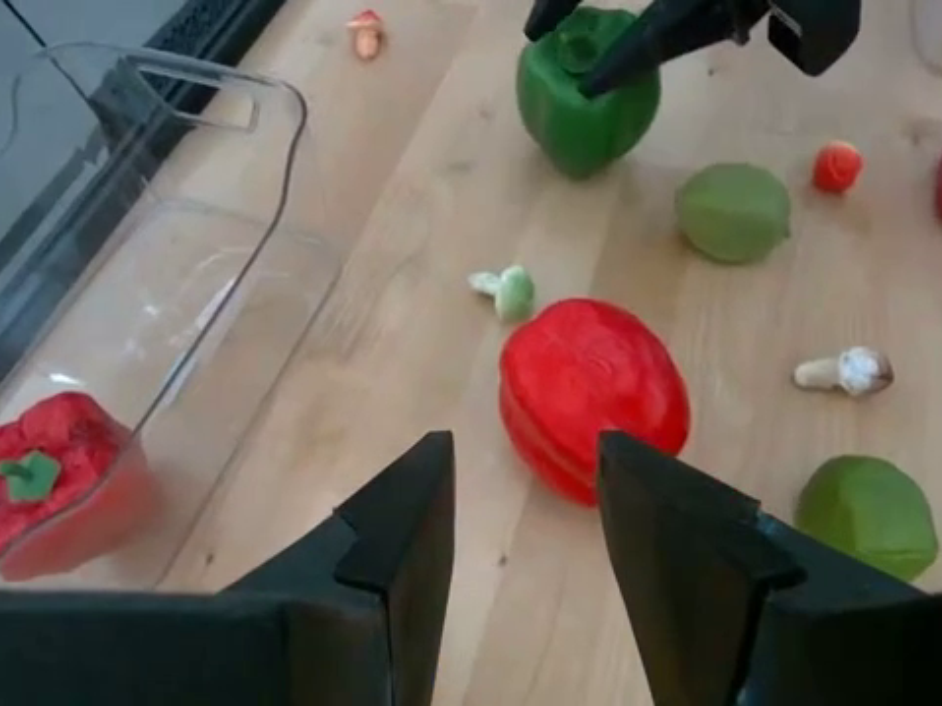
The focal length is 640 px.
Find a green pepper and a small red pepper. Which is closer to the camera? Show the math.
Green pepper: at (587, 130), depth ≈ 33.6 cm
Small red pepper: at (40, 459), depth ≈ 25.3 cm
Compare the depths: 25.3 < 33.6
Closer to the camera: small red pepper
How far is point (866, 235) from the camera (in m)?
0.36
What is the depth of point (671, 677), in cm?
7.9
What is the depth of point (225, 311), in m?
0.37
